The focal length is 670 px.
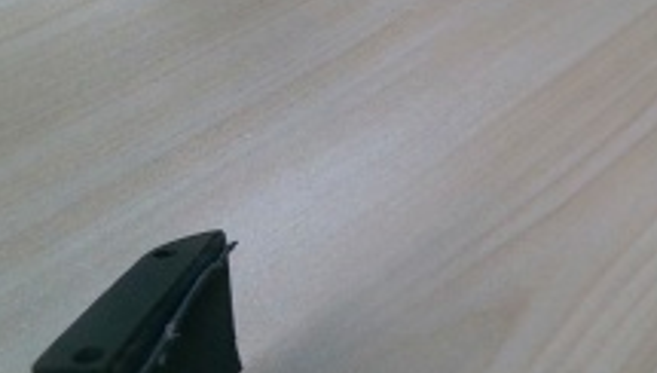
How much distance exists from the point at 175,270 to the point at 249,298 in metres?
0.057

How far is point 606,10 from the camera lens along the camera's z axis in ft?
0.630

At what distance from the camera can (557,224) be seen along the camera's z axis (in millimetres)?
157

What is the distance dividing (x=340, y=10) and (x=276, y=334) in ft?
0.290

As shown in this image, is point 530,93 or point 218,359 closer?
point 218,359

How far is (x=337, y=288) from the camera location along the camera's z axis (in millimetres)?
143

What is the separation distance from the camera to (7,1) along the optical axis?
16.7 cm

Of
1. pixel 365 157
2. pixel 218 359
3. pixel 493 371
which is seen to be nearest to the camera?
pixel 218 359

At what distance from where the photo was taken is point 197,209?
0.148 meters

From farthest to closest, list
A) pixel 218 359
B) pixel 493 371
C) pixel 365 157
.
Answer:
pixel 365 157, pixel 493 371, pixel 218 359

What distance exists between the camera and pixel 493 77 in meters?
0.175

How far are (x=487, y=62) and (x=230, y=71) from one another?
2.64 inches

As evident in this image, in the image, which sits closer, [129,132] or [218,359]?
[218,359]

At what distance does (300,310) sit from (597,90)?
4.04 inches

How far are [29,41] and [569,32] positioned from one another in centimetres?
14.0

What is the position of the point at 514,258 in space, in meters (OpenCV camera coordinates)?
(0.044, 0.017, 0.151)

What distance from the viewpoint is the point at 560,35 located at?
18.5 centimetres

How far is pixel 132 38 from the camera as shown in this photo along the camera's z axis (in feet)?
0.546

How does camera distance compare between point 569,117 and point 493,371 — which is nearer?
point 493,371

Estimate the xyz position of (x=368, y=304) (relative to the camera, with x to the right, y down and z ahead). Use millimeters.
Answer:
(9, 26, 142)

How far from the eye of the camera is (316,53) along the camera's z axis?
171mm

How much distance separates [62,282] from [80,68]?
0.170 ft

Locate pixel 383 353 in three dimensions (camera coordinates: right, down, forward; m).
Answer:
(0.012, 0.035, 0.137)
